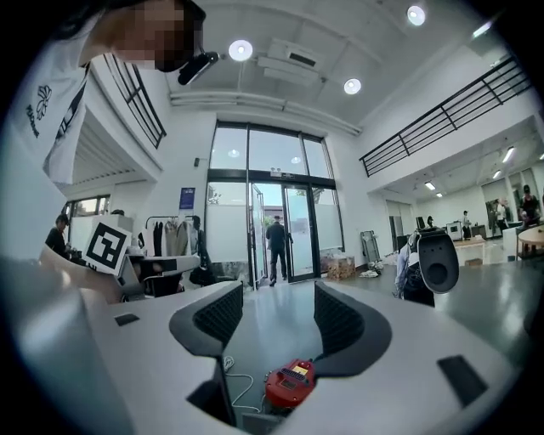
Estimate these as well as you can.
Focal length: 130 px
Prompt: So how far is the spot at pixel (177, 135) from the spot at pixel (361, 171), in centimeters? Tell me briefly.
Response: Between the spot at pixel (177, 135) and the spot at pixel (361, 171), the distance is 543.6 cm.

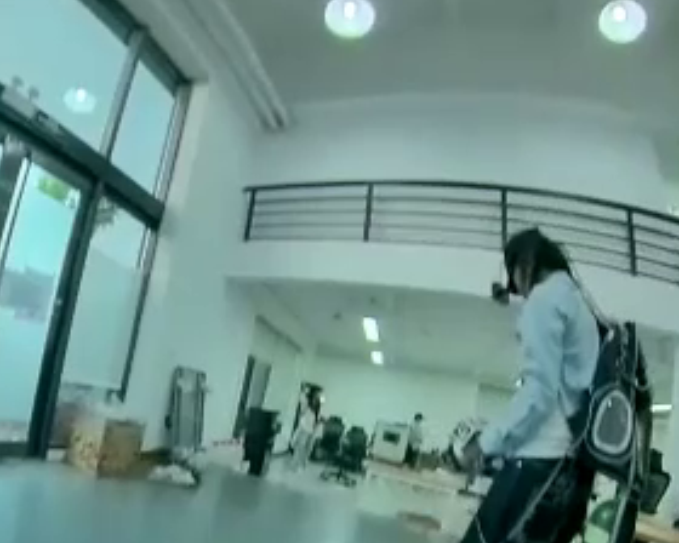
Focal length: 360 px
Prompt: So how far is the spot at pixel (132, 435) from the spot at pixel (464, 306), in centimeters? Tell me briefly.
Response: Between the spot at pixel (132, 435) and the spot at pixel (464, 306), the distance is 381.6 cm.

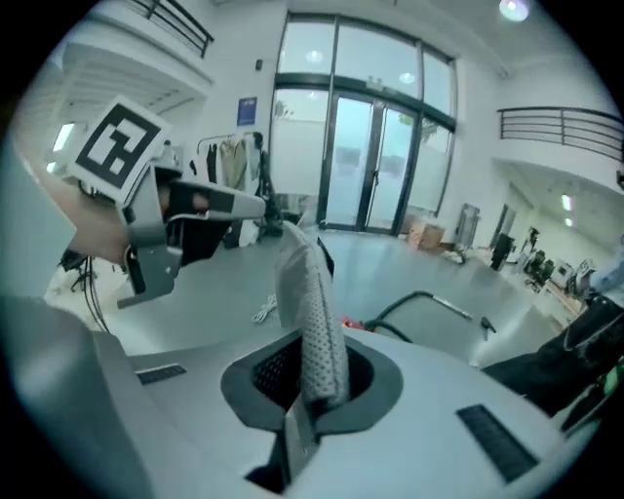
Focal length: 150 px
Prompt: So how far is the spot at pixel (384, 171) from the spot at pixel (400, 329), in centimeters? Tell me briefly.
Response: Between the spot at pixel (384, 171) and the spot at pixel (400, 329), the distance is 248.6 cm.

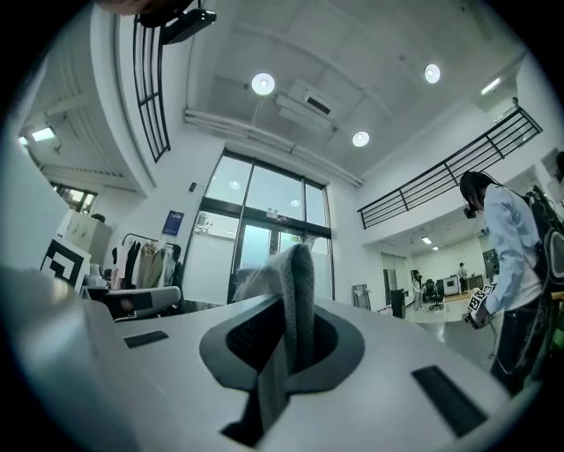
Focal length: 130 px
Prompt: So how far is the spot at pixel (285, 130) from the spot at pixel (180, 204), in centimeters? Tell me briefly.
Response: Between the spot at pixel (285, 130) and the spot at pixel (180, 204), the distance is 369.7 cm.

